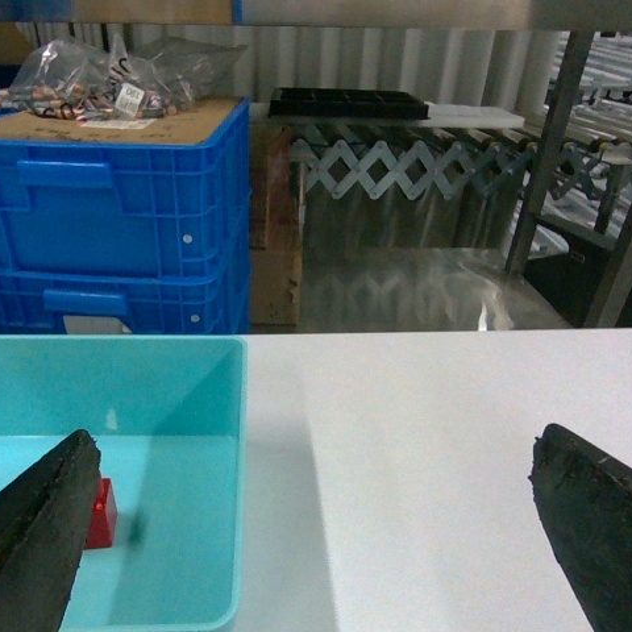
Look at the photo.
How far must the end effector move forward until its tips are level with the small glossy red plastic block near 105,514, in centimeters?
16.7 cm
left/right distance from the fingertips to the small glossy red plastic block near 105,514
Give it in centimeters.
left 11.9 cm
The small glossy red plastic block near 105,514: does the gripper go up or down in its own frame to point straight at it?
down
